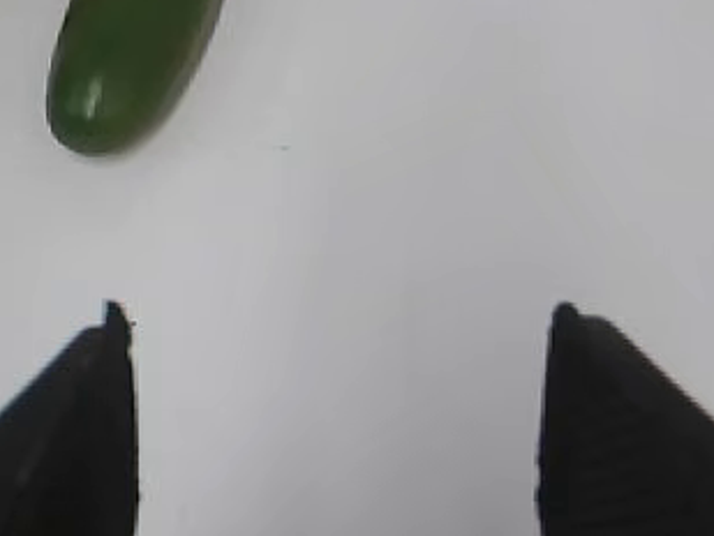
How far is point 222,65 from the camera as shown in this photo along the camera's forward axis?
1.365 ft

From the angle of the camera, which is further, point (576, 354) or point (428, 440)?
point (428, 440)

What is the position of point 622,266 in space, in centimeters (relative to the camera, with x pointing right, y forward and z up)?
(9.0, 38.6, 0.1)

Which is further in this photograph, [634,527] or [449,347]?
[449,347]

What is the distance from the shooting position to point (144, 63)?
37.9cm

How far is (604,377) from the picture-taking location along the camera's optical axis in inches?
4.08

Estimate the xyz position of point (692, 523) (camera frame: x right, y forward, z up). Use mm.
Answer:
(24, 83, -18)

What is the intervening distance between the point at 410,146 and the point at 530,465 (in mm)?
120

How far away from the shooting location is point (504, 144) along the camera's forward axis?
16.03 inches

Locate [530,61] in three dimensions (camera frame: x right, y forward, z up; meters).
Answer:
(0.066, 0.426, 0.078)

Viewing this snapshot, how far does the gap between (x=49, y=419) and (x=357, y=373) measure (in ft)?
0.880

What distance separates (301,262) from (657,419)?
0.286 m

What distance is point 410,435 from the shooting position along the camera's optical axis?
0.353 metres

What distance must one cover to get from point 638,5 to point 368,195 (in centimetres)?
14.2

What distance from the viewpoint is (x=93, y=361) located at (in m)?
0.106

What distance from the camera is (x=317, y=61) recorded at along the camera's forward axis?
16.52 inches

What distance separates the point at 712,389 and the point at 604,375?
11.01 inches

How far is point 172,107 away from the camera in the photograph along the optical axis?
40.6 cm

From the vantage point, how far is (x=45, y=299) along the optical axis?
36.7 cm

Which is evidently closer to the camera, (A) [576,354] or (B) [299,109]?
(A) [576,354]

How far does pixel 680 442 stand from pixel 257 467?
0.262m
